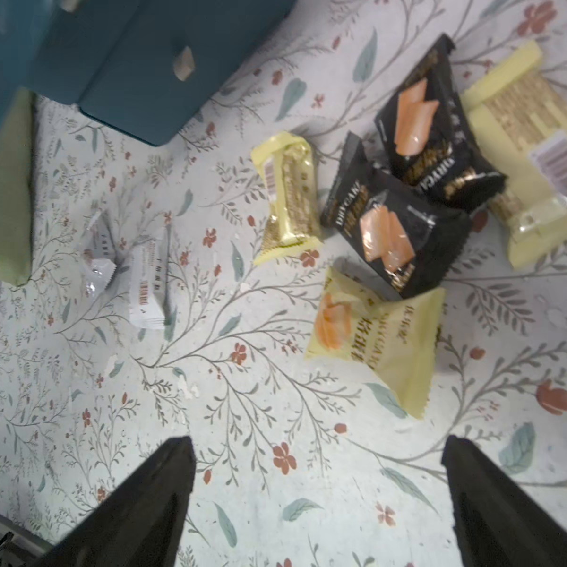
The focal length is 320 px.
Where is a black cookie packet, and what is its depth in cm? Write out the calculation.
Position in the image: (439, 162)
Edge pixels: (386, 149), (466, 119)
Size in pixels = sqrt((466 - 386)**2 + (149 - 119)**2) = 85 px
Real size ~ 4.2 cm
Distance from the camera = focal length * real size / size in pixels = 320 * 4.2 / 85 = 15.8 cm
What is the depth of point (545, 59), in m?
0.154
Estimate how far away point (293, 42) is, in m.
0.243
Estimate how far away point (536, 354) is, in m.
0.144
